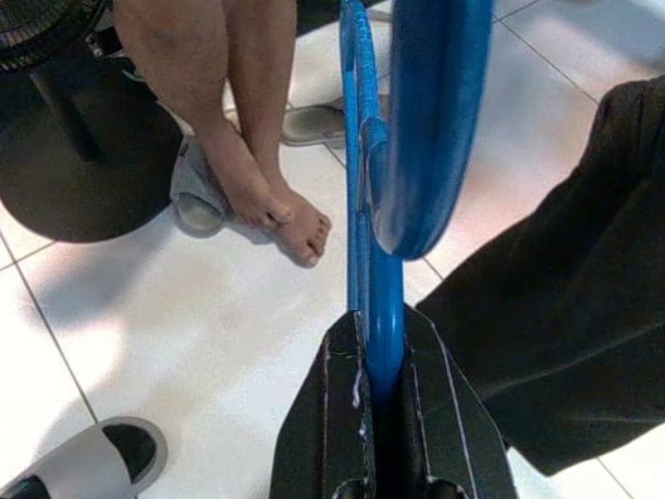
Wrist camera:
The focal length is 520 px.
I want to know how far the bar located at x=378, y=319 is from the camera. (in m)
~0.078 m.

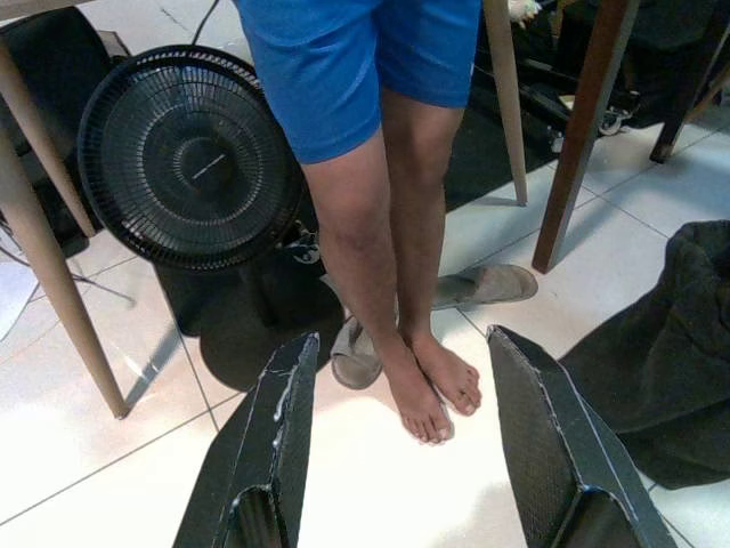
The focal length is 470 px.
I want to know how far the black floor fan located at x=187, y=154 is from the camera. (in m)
~0.657 m.

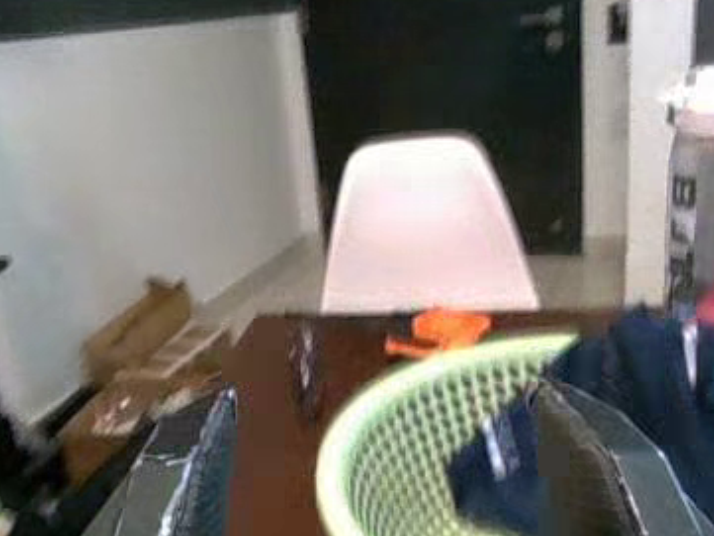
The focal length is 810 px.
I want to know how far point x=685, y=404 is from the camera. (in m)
~0.450 m.

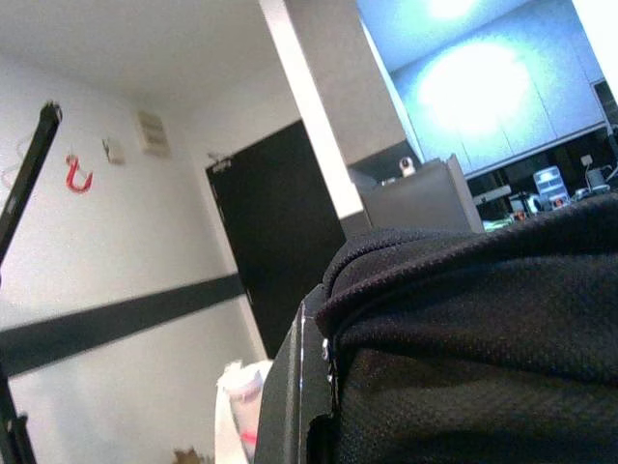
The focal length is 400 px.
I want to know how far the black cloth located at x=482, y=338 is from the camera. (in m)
~0.060 m.

